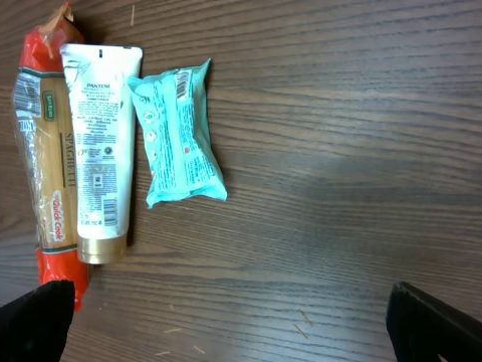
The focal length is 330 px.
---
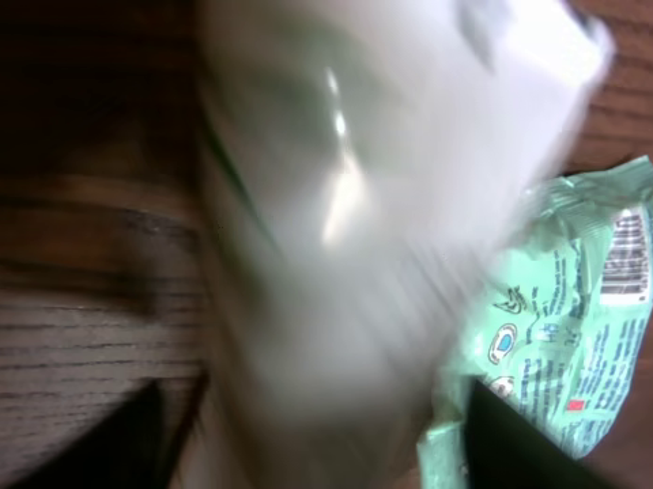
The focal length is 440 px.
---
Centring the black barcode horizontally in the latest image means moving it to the left.
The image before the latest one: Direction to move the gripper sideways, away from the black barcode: right.
